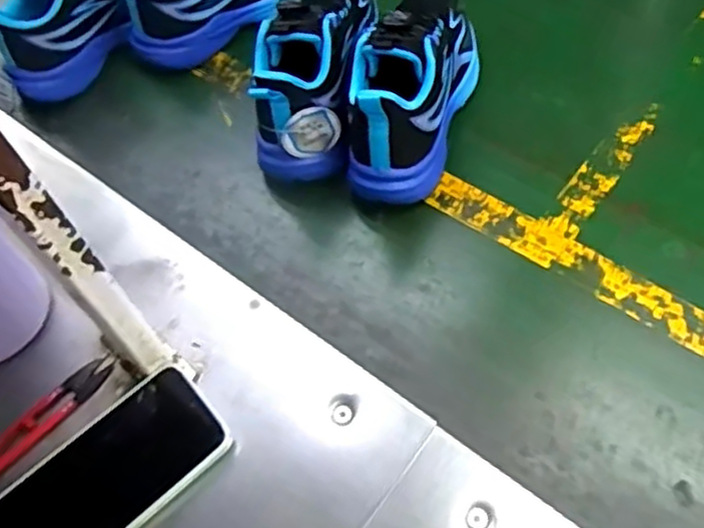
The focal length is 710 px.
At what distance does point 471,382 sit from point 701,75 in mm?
388

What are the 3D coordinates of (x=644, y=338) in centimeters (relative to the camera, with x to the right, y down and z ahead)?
(21.5, 5.4, 51.0)

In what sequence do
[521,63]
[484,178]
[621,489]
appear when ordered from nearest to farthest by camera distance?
[621,489] → [484,178] → [521,63]

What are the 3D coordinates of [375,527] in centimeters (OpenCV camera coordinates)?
(1.6, 15.9, 45.0)

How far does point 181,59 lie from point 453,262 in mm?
369

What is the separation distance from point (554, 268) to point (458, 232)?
84 mm

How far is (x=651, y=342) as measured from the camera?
0.508m

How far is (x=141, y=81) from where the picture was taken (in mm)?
747

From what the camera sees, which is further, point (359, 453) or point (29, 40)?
point (29, 40)

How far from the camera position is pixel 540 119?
2.062 ft

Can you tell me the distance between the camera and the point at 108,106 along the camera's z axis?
0.737 m

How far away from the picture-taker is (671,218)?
1.839ft

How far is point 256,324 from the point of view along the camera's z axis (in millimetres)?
537

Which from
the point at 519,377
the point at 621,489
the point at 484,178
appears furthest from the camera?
the point at 484,178

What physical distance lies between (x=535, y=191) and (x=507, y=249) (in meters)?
0.065

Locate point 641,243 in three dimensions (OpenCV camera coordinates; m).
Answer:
(0.233, -0.016, 0.551)

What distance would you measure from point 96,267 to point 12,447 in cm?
17.3

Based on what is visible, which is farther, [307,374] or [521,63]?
[521,63]

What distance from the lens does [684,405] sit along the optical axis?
1.578 ft

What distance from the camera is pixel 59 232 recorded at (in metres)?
0.375

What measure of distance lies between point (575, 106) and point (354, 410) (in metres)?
0.349

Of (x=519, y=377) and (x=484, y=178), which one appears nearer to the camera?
(x=519, y=377)

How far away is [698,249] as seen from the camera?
0.541 m
